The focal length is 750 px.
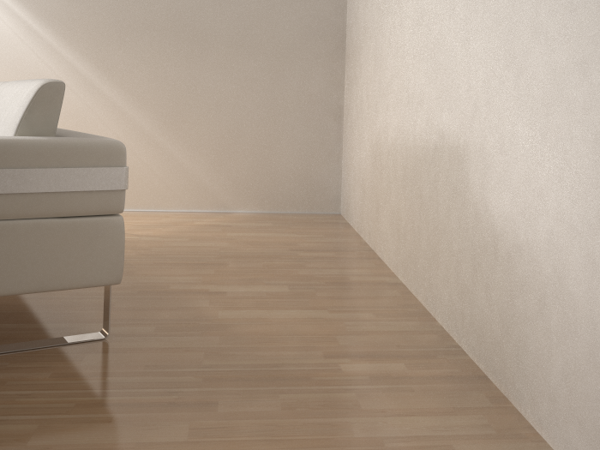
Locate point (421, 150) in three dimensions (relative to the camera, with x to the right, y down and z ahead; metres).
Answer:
(0.44, -0.27, 2.70)

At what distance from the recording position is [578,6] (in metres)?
1.41

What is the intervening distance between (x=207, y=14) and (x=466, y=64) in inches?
110

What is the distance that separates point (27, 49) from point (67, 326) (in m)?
2.73

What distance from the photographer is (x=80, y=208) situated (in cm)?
202

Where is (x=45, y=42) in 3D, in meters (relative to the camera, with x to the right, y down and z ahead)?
(-1.55, -1.11, 4.53)

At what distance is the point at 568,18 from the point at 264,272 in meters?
1.93

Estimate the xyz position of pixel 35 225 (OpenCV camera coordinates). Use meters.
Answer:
(-0.67, 0.00, 1.96)

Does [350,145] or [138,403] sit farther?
[350,145]

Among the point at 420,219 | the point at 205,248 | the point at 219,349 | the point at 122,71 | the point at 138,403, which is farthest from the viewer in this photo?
the point at 122,71

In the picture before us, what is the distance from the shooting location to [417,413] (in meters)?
1.77

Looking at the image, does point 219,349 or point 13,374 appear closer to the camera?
point 13,374

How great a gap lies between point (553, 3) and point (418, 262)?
1370mm

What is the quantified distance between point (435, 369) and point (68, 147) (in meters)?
1.12

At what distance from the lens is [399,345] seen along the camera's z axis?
224 cm

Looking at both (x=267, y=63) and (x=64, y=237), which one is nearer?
(x=64, y=237)

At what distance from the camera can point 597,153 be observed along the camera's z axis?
53.3 inches

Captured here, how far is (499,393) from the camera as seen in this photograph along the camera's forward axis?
1.89 metres

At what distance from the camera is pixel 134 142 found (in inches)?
184

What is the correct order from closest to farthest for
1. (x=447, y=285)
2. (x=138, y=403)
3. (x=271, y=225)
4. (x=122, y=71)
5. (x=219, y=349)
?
(x=138, y=403) → (x=219, y=349) → (x=447, y=285) → (x=271, y=225) → (x=122, y=71)

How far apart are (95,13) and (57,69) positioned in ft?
1.35

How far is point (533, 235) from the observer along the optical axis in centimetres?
167

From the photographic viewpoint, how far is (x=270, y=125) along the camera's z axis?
4717 millimetres
